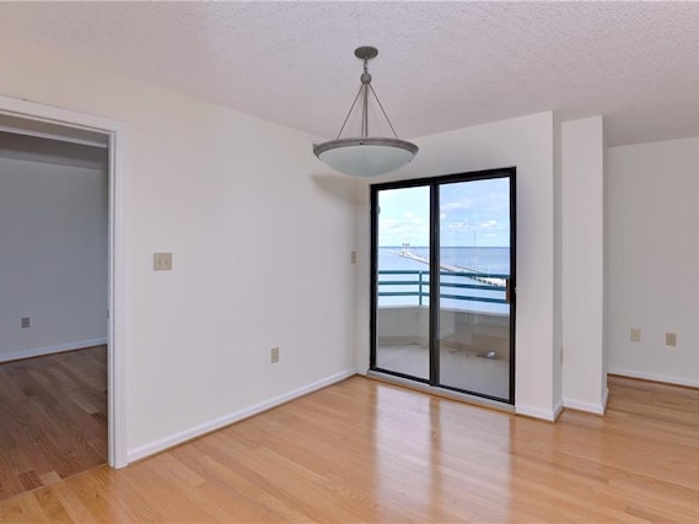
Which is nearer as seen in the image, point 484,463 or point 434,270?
point 484,463

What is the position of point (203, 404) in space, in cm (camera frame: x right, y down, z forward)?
(-105, 102, 288)

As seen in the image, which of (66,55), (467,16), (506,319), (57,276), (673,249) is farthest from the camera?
(57,276)

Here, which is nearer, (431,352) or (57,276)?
(431,352)

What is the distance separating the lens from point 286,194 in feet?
11.4

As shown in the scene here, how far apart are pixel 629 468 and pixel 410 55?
107 inches

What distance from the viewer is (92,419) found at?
313 cm

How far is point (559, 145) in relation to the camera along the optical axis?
3255 millimetres

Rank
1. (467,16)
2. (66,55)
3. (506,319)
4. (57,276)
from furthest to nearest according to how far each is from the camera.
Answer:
(57,276) → (506,319) → (66,55) → (467,16)

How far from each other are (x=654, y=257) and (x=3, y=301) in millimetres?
7257

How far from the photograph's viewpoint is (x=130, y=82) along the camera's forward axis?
8.12 feet

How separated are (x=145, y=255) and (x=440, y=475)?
88.1 inches

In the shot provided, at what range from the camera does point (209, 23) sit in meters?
1.89

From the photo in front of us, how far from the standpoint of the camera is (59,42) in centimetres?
207

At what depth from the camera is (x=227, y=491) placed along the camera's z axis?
219 centimetres

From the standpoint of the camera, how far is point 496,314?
3367 mm

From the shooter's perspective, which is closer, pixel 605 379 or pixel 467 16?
pixel 467 16

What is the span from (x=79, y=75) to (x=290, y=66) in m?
1.19

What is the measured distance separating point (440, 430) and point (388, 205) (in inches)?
83.3

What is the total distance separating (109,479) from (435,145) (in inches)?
135

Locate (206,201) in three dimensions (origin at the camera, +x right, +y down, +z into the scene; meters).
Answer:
(-1.02, -0.43, 2.88)

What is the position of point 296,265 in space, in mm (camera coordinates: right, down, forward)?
(-471, 34, 3579)

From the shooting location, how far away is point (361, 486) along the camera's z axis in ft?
7.30
